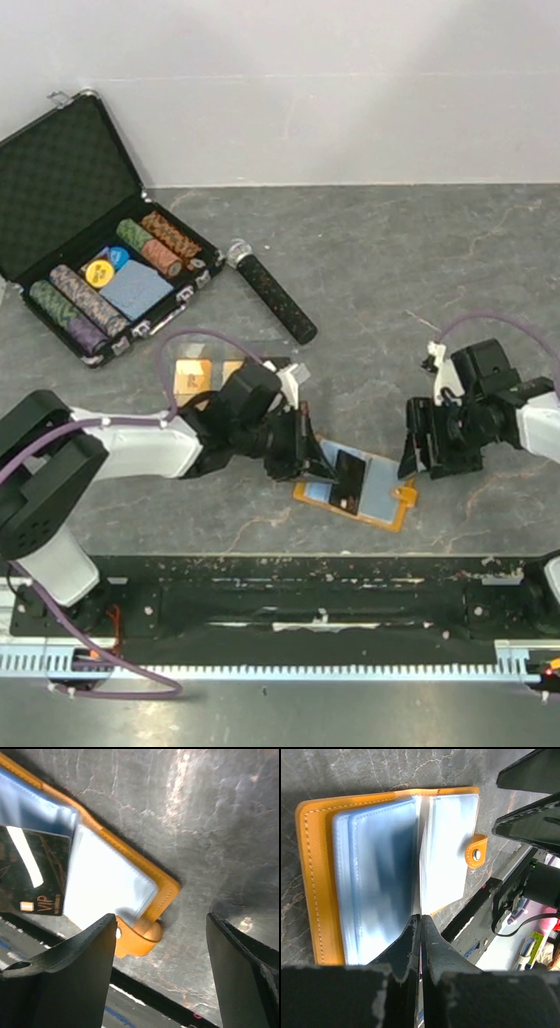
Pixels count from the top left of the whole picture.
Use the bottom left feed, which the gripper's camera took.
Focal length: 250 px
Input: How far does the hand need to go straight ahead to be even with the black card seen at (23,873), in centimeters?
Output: Approx. 3.7 cm.
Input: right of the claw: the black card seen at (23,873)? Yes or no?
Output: No.
